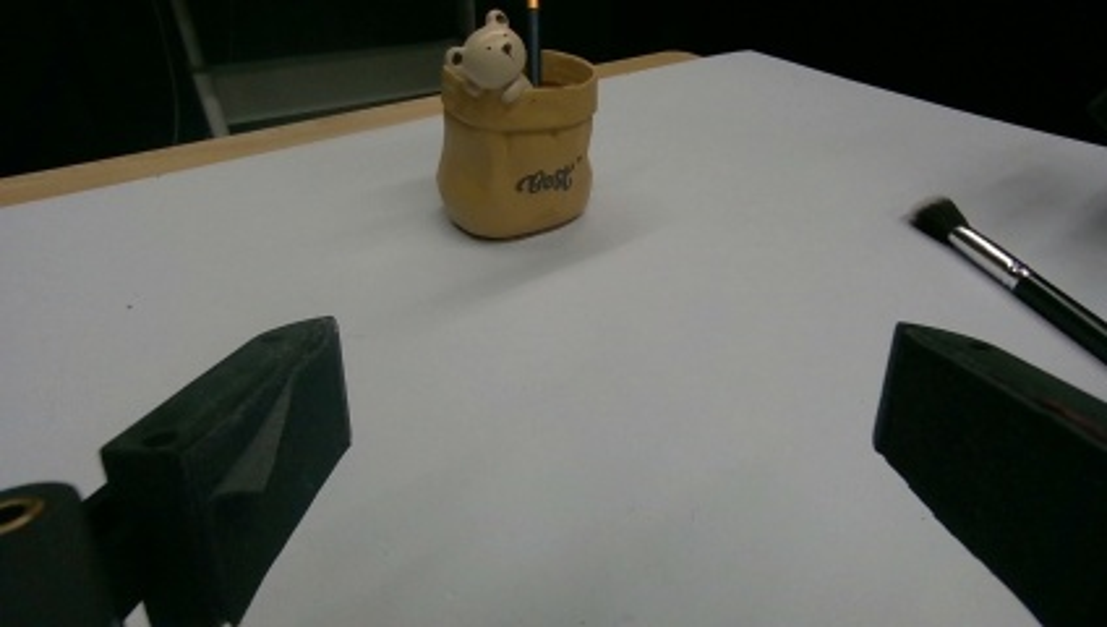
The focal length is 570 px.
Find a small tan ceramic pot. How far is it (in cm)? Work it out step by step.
Position in the image: (513, 163)
Opposite edges: (444, 140), (585, 148)
Span in pixels = √((585 − 444)² + (148 − 140)²) = 141 px
Actual span ≈ 7.1 cm
Depth = focal length × actual span / span in pixels = 570 × 7.1 / 141 = 28.7 cm
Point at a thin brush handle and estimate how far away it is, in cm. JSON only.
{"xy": [1076, 322], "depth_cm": 25.2}
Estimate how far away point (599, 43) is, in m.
1.759
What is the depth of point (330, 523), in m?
0.171
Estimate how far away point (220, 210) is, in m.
0.316
